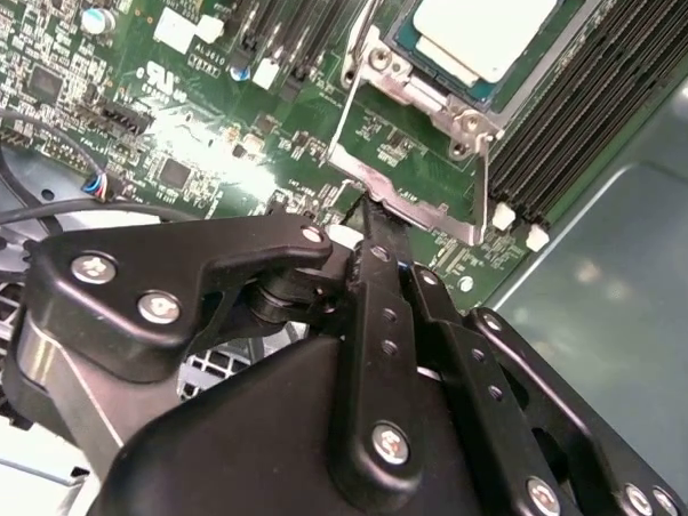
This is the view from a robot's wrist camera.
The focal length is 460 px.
(1) how far is the spot at pixel <280, 281> from the spot at pixel <550, 259> in real life
Use centimeters. Number only.
Solution: 15.1
(2) If you measured straight from the spot at pixel <489, 349> to the spot at pixel <352, 309> with a ruler, what would you get, in centimeters? Number only.
Solution: 3.2
(3) How far from the spot at pixel <256, 88> is the spot at pixel <645, 467>, in centimeters? Number only.
Solution: 17.2
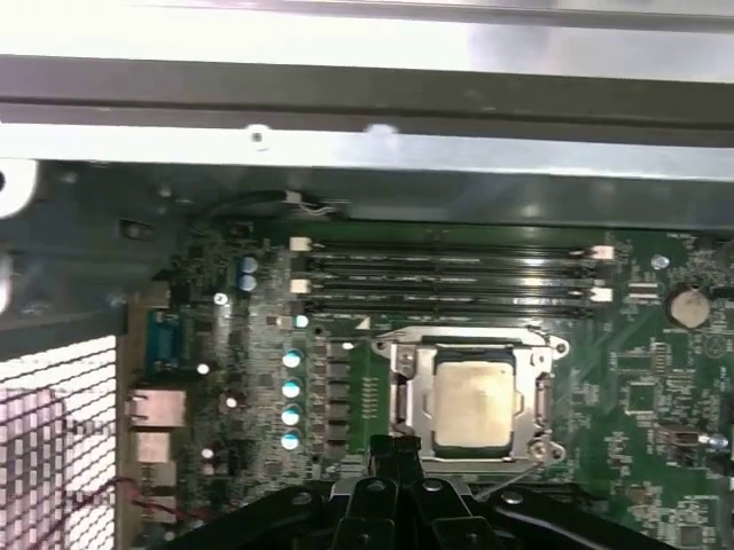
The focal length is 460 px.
(4) how far is the silver cover near <538, 395> from the chip near <470, 401> in real life
Use centimeters. Number only.
Solution: 3.6
(5) If you measured straight from the spot at pixel <151, 511> to the socket near <398, 364> with a ruler, what would you get, in centimeters? Number only.
Solution: 13.8
(6) How far from the spot at pixel <731, 418> is the spot at pixel <407, 92>, in centimeters? Number only.
Solution: 26.5
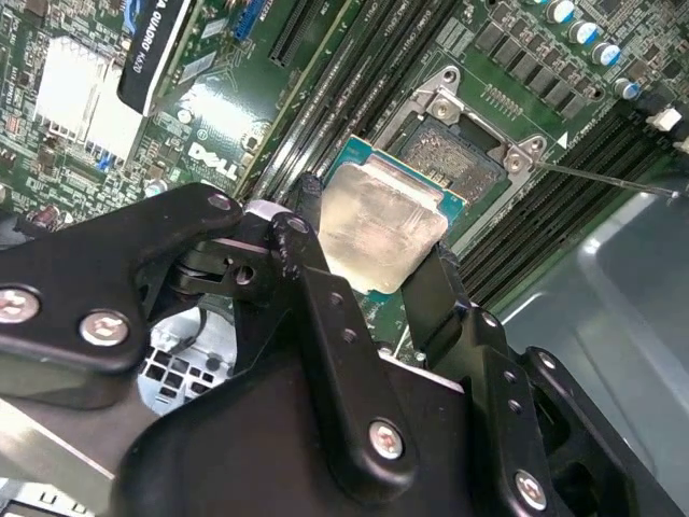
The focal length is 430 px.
(7) how far is the cpu near <382, 221> from the spot at pixel <166, 31> in real life
Use centimeters. Number only.
Solution: 8.5
(8) If you measured straight from the spot at pixel <377, 408> to the spot at pixel <50, 115> with a ruler, what would you get, in centimeters? Number only.
Solution: 21.3
(9) How far from the spot at pixel <664, 140> is the spot at pixel <557, 330>, in centimeters? Number only.
Solution: 10.3
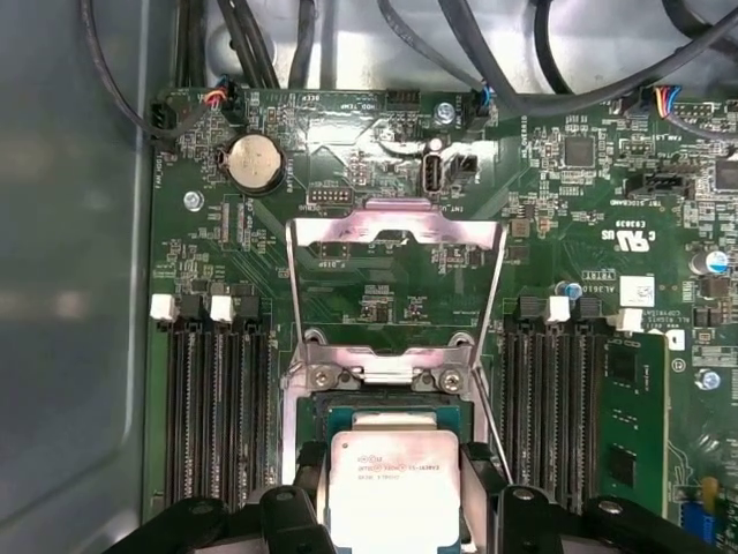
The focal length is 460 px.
(10) how far is the spot at pixel <329, 511> from the spot at pixel <669, 466> in real life
Use centimeters. Number only.
Solution: 12.8
(11) If you measured straight from the spot at pixel <579, 203> to the spot at pixel <223, 247> with a ruler, what would you get, in centimeters? Number only.
Solution: 13.6
(12) How far from the spot at pixel <212, 192> is the spot at pixel <535, 369>, in centimeters? Number only.
Solution: 13.8
